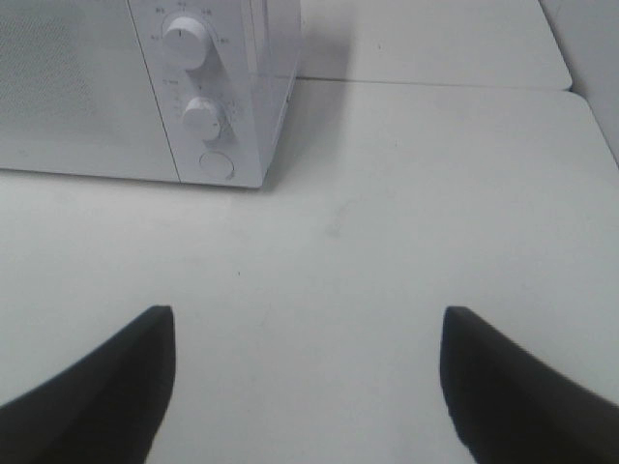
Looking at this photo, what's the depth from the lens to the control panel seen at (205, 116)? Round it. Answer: Close to 44 centimetres.
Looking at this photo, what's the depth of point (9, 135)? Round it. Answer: Close to 51 centimetres.
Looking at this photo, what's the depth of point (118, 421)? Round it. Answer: Close to 8 centimetres.
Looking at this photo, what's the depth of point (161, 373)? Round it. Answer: Close to 11 centimetres.
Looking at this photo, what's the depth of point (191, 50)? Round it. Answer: Close to 39 centimetres.
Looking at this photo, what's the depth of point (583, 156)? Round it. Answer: Close to 57 centimetres.
